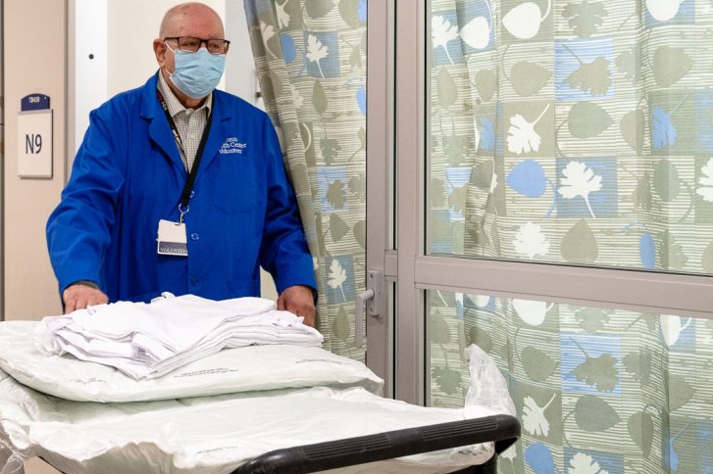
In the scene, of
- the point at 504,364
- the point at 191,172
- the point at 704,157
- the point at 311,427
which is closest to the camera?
the point at 311,427

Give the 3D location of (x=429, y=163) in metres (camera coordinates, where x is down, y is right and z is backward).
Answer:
(-0.15, 0.15, -1.88)

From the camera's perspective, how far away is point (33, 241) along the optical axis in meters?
2.91

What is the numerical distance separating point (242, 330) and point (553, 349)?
1.91 ft

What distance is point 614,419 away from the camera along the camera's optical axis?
158 cm

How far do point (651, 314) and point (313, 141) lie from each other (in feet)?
2.99

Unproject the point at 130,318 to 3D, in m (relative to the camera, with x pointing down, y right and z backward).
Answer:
(0.13, -0.36, -1.40)

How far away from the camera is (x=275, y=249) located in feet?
7.16

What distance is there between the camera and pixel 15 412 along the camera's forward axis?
1.17m

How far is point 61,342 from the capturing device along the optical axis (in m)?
1.36

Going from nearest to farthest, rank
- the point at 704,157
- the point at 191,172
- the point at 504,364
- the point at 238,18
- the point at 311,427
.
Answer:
the point at 311,427 → the point at 704,157 → the point at 504,364 → the point at 191,172 → the point at 238,18

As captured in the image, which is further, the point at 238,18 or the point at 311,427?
the point at 238,18

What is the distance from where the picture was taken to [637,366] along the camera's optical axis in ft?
5.07

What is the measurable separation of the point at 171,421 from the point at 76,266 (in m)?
0.79

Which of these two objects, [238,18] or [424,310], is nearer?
[424,310]

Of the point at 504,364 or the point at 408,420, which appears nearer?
the point at 408,420

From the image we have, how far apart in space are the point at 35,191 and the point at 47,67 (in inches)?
16.1

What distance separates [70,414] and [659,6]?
44.4 inches

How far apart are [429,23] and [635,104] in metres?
0.51

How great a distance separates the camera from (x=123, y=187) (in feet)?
6.86

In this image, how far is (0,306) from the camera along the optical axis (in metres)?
3.03

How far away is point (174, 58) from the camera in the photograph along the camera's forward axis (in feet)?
6.97

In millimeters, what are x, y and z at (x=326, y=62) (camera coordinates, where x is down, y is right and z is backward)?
(-409, -72, -2092)
